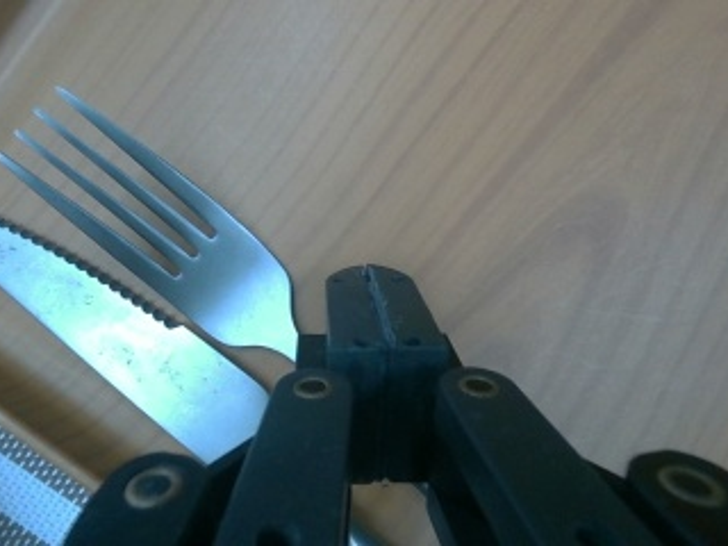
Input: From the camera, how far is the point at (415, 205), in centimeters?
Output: approximately 11.5 cm
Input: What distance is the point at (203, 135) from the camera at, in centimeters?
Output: approximately 11.3 cm
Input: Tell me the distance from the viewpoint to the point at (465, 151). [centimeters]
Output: approximately 11.6 cm
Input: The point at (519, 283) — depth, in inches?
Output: approximately 4.6 in
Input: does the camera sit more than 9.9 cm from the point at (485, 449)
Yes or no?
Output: no
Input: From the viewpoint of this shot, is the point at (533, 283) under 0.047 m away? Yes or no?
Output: no
